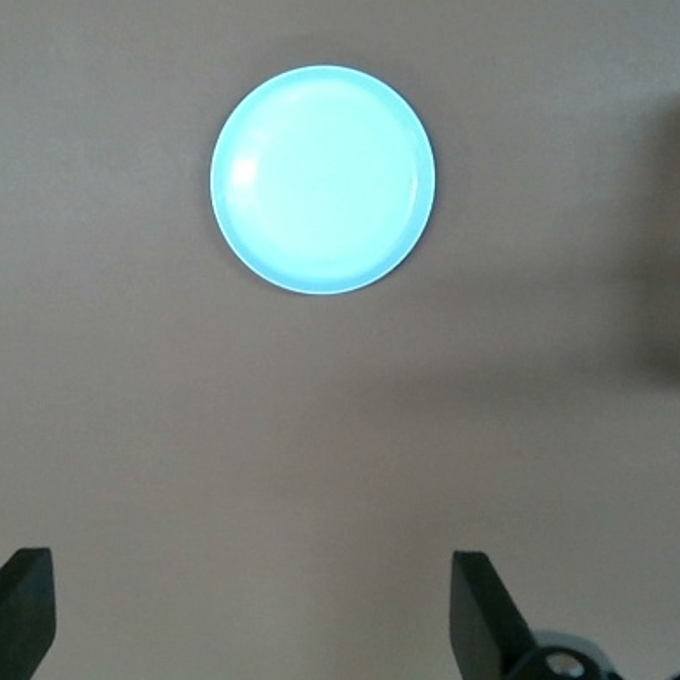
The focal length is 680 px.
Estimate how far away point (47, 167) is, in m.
0.584
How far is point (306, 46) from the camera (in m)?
0.558
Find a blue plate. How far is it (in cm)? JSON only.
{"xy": [320, 162], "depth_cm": 57.1}
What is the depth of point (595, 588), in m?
0.631
